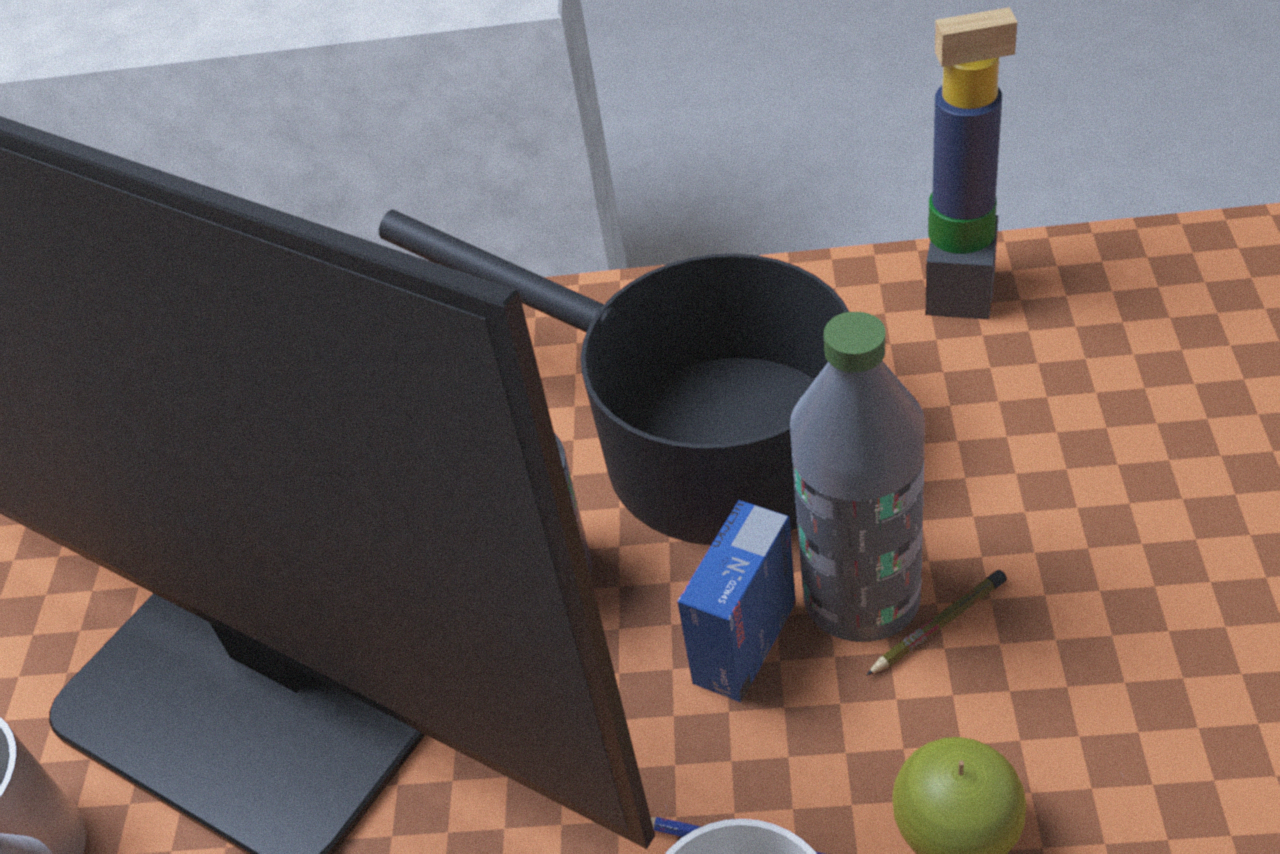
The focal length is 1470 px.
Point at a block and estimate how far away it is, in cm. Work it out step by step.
Pixel: (960, 282)
Endpoints: (926, 263), (994, 267)
Size in pixels = sqrt((994 - 926)^2 + (267 - 263)^2) = 68 px
Physical size: about 4.5 cm
Distance from the camera = focal length * physical size / size in pixels = 1470 * 4.5 / 68 = 97.3 cm
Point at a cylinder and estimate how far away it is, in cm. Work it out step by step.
Pixel: (971, 83)
Endpoints: (942, 90), (997, 81)
Size in pixels = sqrt((997 - 942)^2 + (90 - 81)^2) = 56 px
Physical size: about 3.3 cm
Distance from the camera = focal length * physical size / size in pixels = 1470 * 3.3 / 56 = 86.6 cm
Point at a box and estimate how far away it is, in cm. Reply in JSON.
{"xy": [738, 600], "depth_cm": 78.3}
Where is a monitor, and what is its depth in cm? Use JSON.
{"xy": [294, 505], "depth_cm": 64.1}
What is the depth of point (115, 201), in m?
0.533
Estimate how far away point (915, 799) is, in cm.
72.5
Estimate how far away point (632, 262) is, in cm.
252.6
